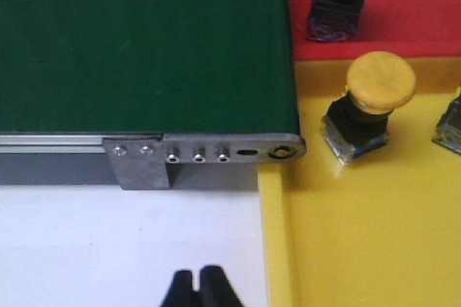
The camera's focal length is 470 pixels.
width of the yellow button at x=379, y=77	37 mm
